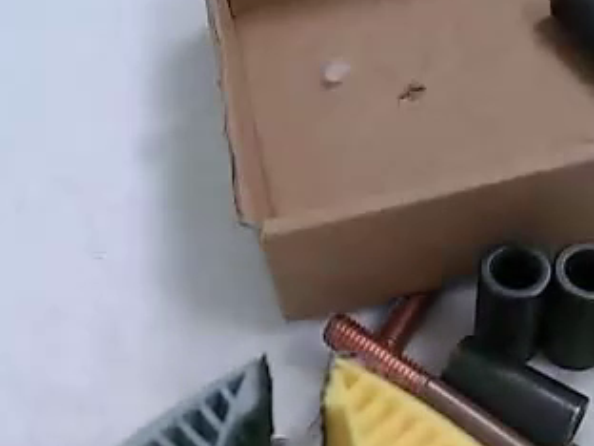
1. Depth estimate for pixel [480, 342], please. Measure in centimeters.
25.2 cm
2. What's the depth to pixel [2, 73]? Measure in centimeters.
34.7 cm
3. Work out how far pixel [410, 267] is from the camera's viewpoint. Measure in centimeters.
26.0 cm
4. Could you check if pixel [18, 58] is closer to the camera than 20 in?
Yep
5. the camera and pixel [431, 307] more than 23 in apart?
Nope
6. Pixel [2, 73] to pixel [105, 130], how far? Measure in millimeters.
55 mm
